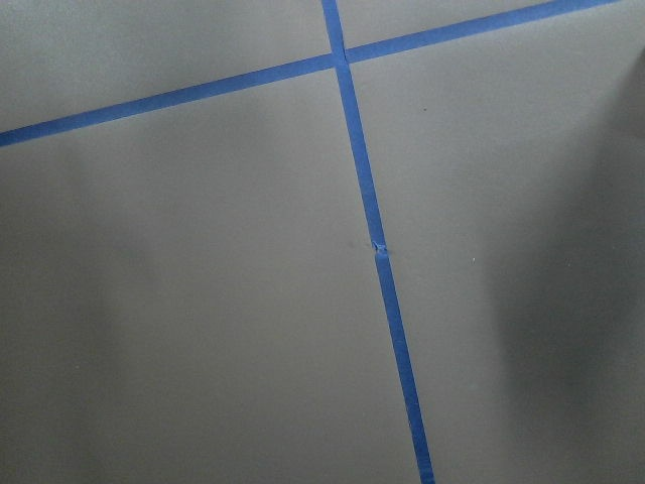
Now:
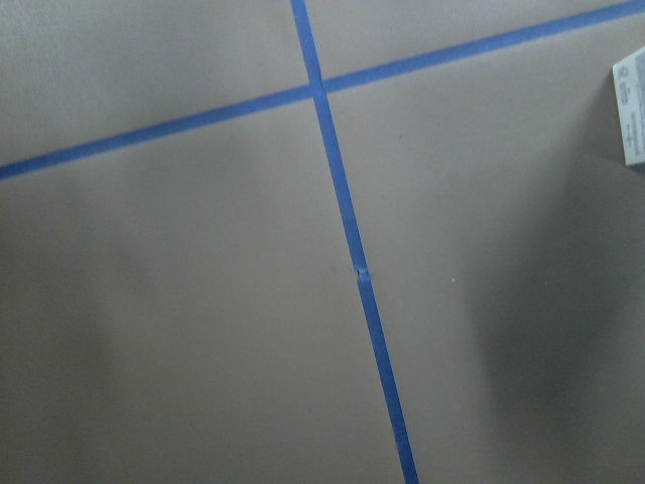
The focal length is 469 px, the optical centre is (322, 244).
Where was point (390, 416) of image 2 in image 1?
[404, 396]
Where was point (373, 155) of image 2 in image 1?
[395, 129]
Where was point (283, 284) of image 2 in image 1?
[299, 259]
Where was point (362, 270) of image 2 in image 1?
[380, 246]
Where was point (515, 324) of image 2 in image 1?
[535, 305]
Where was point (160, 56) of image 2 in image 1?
[178, 20]
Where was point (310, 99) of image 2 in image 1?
[332, 68]
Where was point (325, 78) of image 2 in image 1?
[348, 47]
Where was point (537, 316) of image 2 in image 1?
[558, 298]
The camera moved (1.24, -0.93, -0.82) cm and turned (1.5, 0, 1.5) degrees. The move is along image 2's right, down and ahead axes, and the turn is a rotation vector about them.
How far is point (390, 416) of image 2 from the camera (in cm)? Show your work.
Same point in image 1: (404, 396)
Lens distortion: small
With the camera's turn undone = (404, 396) rotated by (-1.5, 0, -1.5) degrees = (409, 407)
Shift in x = 409 - 390 = 19 px
Pixels from centre = 409 - 322 = 87 px
Depth = (focal length × move right - pixels from centre × move ahead) / shift = (469 × 1.24 - 87 × (-0.82)) / 19 = (581.56 - (-71.34)) / 19 = 652.9 / 19 = 34.4 cm
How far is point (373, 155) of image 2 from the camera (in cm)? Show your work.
Same point in image 1: (395, 129)
Lens distortion: small
With the camera's turn undone = (395, 129) rotated by (-1.5, 0, -1.5) degrees = (392, 140)
Shift in x = 392 - 373 = 19 px
Pixels from centre = 392 - 322 = 70 px
Depth = (focal length × move right - pixels from centre × move ahead) / shift = (469 × 1.24 - 70 × (-0.82)) / 19 = (581.56 - (-57.4)) / 19 = 638.96 / 19 = 33.6 cm
